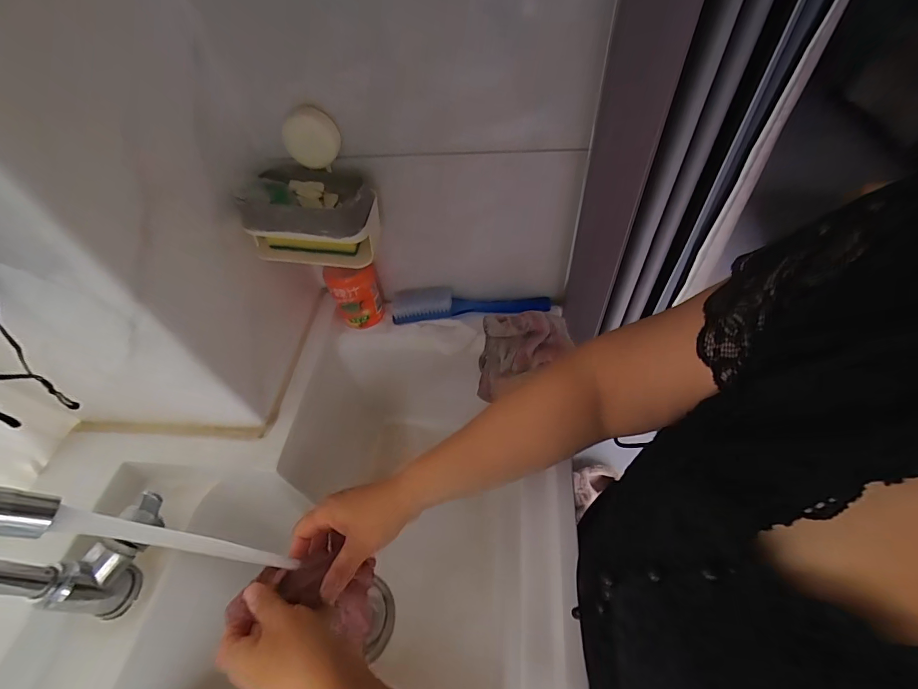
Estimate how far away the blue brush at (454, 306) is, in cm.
58.9
